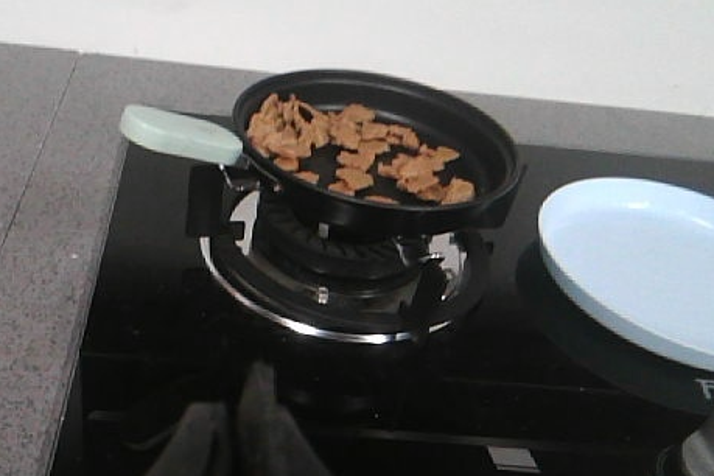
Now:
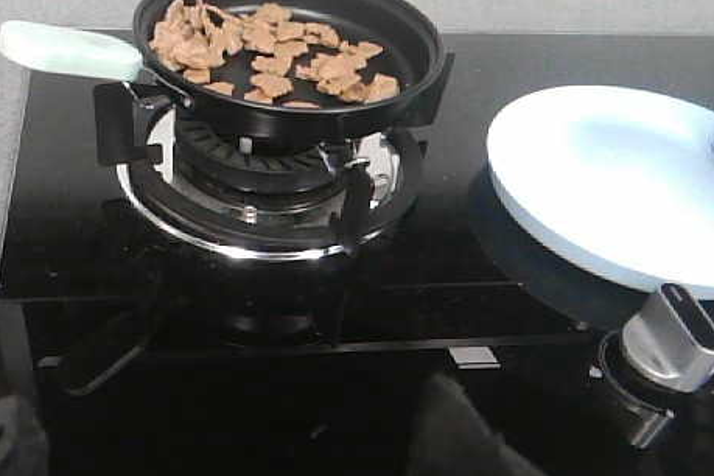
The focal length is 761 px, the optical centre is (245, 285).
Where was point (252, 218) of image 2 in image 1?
[324, 299]
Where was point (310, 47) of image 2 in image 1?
[391, 147]
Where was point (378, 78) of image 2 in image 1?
[455, 181]
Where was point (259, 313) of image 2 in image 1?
[322, 390]
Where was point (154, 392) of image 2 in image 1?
hidden
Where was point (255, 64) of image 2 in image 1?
[340, 158]
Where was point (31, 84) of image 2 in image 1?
[128, 157]
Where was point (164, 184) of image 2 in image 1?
[243, 259]
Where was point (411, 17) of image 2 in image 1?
[490, 129]
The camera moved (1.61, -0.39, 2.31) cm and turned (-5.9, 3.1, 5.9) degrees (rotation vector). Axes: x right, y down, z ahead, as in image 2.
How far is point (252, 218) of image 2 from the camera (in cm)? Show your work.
In image 1: (324, 299)
Lens distortion: small
Corrected for the turn = (324, 299) rotated by (5.9, -3.1, -5.9) degrees = (280, 215)
Parallax in x = 280 - 252 = 28 px
Pixels from centre = 280 - 245 = 35 px
Depth = (focal length * move right - pixels from centre * move ahead) / parallax = (761 * 1.61 - 35 * 2.31) / 28 = (1225.21 - 80.85) / 28 = 1144.36 / 28 = 40.9 cm
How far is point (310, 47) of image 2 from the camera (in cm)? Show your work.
In image 1: (391, 147)
Lens distortion: small
Corrected for the turn = (391, 147) rotated by (5.9, -3.1, -5.9) degrees = (333, 53)
Parallax in x = 333 - 310 = 23 px
Pixels from centre = 333 - 245 = 88 px
Depth = (focal length * move right - pixels from centre * move ahead) / parallax = (761 * 1.61 - 88 * 2.31) / 23 = (1225.21 - 203.28) / 23 = 1021.93 / 23 = 44.4 cm
